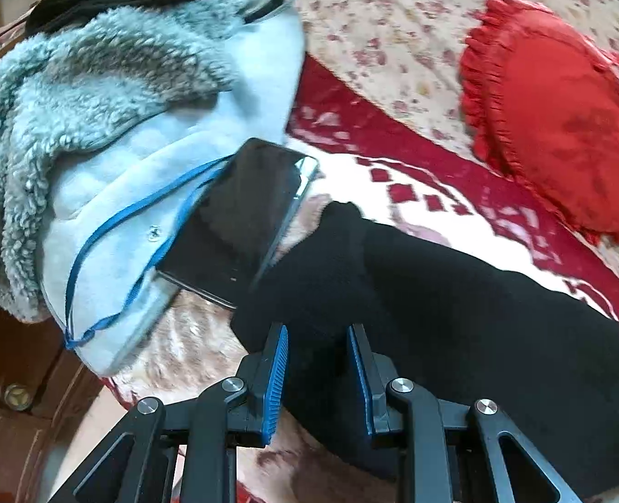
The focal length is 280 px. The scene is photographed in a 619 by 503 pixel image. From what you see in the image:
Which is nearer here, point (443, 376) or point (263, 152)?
point (443, 376)

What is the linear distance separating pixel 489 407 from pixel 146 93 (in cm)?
27.2

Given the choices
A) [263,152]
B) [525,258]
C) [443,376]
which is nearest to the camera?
[443,376]

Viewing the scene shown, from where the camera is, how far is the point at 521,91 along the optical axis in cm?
24.6

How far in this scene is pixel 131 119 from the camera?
0.165 meters

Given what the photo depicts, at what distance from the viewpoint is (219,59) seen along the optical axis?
0.191 metres

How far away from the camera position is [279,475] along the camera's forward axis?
141mm

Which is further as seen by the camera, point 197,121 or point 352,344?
point 197,121

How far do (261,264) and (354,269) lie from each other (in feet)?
0.239

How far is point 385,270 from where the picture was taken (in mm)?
149

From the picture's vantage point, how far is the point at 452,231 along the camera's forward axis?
217 mm

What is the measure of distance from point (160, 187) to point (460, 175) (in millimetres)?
293

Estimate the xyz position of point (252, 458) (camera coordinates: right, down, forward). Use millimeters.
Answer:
(-38, 135, 146)

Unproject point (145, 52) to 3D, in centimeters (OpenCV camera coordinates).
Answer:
(-12.9, -15.8, 15.2)

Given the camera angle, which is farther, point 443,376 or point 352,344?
point 443,376

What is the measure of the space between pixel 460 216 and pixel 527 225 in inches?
3.07

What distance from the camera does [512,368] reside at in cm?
12.1

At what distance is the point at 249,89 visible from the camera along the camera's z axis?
0.249 meters

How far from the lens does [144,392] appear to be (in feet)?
0.553

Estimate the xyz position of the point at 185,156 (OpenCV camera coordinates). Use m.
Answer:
(-0.103, -0.079, 0.209)

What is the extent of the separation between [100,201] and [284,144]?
0.190 m

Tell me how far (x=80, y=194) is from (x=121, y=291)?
77 millimetres

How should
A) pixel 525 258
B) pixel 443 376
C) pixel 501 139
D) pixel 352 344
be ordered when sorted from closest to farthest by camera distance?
pixel 352 344 < pixel 443 376 < pixel 525 258 < pixel 501 139
